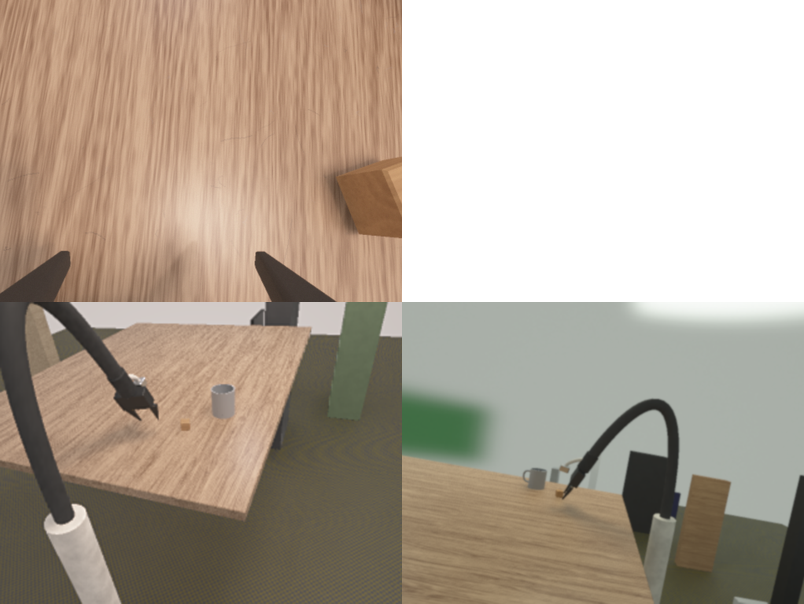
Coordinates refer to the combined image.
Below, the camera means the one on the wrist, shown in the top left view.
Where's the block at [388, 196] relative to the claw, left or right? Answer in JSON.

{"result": "right"}

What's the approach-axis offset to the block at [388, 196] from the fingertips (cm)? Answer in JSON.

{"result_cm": 3.1}

